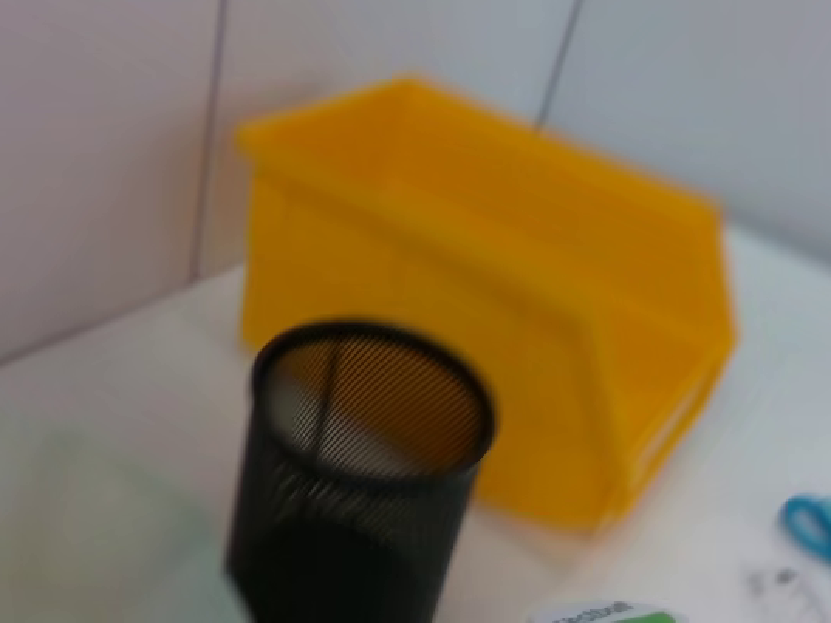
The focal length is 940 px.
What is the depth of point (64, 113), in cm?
40.2
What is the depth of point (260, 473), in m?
0.301
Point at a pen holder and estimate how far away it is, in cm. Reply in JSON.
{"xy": [372, 425], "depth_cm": 36.6}
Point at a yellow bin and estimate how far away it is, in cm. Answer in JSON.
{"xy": [475, 194], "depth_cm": 51.2}
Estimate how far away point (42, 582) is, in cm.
32.7
